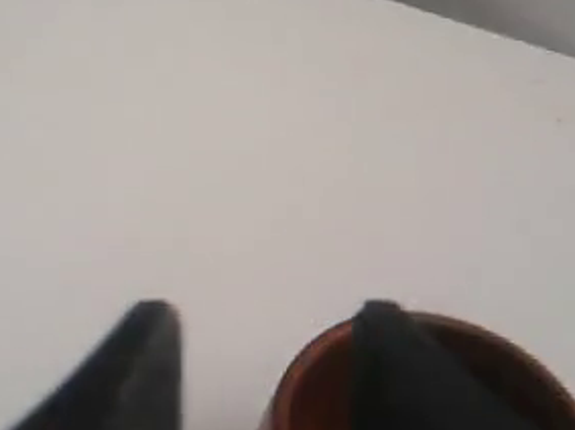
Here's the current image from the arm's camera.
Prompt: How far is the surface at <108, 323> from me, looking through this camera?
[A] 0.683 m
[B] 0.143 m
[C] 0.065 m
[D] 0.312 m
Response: D

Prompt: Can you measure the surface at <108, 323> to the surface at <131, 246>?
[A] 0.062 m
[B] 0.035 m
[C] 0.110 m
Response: B

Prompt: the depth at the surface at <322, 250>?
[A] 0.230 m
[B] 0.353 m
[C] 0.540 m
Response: B

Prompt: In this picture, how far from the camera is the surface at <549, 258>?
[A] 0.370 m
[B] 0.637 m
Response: A

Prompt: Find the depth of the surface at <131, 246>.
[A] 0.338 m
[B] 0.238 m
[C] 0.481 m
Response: A

